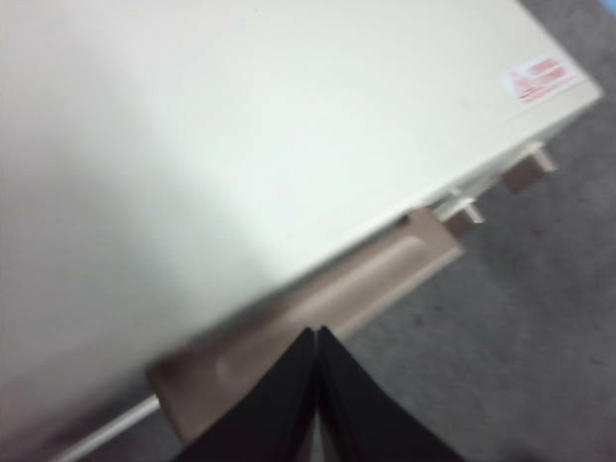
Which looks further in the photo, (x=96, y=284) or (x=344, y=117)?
(x=344, y=117)

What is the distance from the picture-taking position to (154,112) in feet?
0.534

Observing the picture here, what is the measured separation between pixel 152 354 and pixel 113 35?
0.388ft

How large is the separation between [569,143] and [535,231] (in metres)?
0.157

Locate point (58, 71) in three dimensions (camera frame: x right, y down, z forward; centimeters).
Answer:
(-8.7, -5.6, 16.0)

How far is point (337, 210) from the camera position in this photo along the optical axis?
165 mm

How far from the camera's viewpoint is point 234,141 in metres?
0.166

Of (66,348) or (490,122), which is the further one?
(490,122)

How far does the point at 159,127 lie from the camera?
161 millimetres

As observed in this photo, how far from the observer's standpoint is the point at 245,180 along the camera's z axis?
16.1 centimetres

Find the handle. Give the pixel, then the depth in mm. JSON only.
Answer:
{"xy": [319, 310], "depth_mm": 168}

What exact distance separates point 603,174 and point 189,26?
55.2cm

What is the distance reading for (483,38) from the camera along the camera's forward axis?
21.5 cm

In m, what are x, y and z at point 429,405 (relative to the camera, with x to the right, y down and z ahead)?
(0.099, 0.142, 0.367)

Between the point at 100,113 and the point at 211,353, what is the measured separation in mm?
91

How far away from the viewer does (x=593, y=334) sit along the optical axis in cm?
44.1

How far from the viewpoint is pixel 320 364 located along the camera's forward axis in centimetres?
10.0

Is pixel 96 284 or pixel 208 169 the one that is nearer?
pixel 96 284
